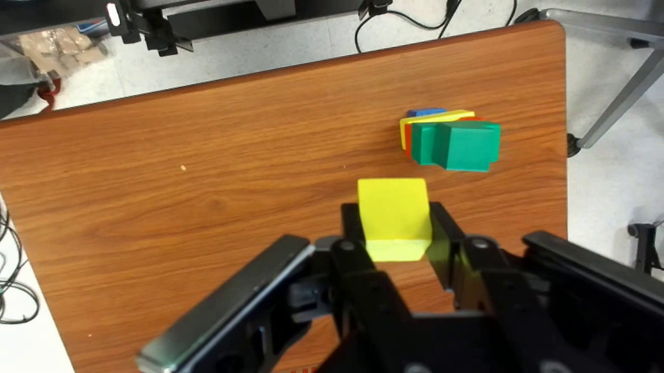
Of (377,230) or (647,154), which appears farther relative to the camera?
(647,154)

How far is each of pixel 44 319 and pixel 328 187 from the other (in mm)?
1339

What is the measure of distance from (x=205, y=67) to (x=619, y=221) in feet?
4.74

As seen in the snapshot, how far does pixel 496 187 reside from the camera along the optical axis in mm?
431

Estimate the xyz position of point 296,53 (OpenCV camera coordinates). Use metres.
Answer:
(-0.101, -0.382, 1.085)

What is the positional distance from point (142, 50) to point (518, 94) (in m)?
1.02

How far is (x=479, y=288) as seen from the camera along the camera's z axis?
101 mm

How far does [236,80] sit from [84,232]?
0.23 meters

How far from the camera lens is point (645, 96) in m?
1.20

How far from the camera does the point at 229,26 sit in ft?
3.40

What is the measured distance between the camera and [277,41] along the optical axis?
1.07 metres

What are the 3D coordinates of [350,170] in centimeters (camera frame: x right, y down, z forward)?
(2.1, -1.9, 41.4)

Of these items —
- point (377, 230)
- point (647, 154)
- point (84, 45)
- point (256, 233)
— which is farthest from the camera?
point (647, 154)

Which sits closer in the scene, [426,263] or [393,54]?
[393,54]

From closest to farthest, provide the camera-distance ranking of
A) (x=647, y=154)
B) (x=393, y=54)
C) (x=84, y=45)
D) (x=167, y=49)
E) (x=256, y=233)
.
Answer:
(x=393, y=54) → (x=256, y=233) → (x=167, y=49) → (x=84, y=45) → (x=647, y=154)

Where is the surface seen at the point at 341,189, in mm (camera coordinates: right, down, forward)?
(10, 2, 419)

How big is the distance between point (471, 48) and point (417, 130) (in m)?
0.15

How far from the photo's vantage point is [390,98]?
0.40 m

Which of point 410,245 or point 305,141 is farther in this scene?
point 305,141

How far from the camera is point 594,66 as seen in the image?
1.16m

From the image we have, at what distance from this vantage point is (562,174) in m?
0.43

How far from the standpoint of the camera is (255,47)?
1.07 metres

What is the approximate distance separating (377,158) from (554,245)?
0.966 feet
